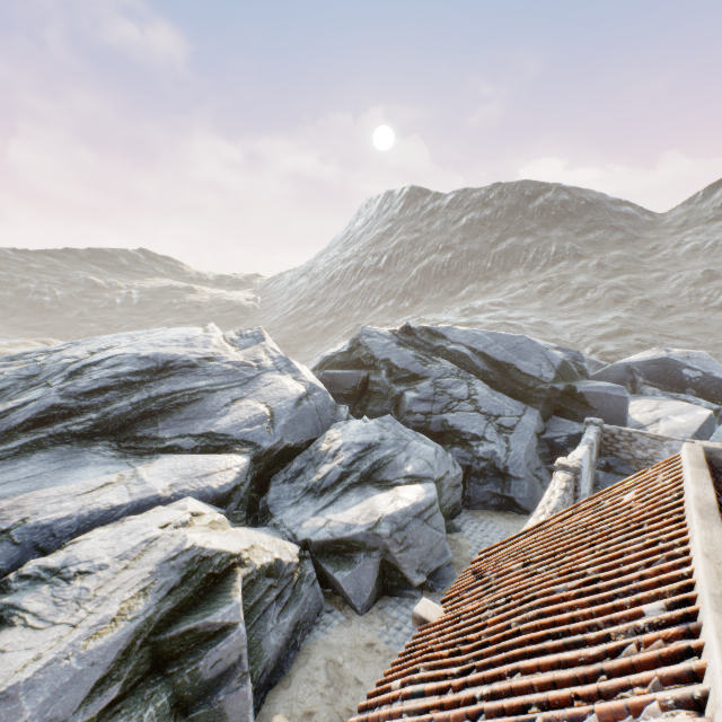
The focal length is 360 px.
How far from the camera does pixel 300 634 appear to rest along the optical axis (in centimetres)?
891

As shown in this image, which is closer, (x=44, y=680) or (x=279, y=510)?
(x=44, y=680)

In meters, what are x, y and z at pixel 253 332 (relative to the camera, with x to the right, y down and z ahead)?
(-6.07, -1.62, 20.33)

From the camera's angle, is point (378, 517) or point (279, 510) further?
point (279, 510)

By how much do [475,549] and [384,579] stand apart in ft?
12.4

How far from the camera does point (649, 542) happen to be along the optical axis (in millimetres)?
3738

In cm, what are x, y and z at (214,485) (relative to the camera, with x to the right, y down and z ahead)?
(-424, 362, 1048)

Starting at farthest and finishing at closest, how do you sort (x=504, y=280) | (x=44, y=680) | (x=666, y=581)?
1. (x=504, y=280)
2. (x=44, y=680)
3. (x=666, y=581)

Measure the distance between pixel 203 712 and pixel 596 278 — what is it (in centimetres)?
7812

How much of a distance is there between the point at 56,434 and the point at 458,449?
15.2m

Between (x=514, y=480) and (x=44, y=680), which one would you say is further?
(x=514, y=480)

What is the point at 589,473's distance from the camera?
46.5 ft

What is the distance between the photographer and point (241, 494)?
11258 millimetres

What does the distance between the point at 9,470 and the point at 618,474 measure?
22.5 m

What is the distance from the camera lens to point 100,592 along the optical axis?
6.42 meters

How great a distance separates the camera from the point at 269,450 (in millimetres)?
12867

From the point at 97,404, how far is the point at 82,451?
2.20 m

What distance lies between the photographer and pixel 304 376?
16766mm

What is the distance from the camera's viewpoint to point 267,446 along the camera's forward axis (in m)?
12.8

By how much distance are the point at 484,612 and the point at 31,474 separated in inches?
522

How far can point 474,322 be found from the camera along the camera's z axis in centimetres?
4834

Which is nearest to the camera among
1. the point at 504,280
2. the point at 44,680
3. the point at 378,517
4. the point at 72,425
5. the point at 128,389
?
the point at 44,680

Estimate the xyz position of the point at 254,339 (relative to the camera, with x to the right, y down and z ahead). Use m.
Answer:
(-5.84, -1.21, 19.78)
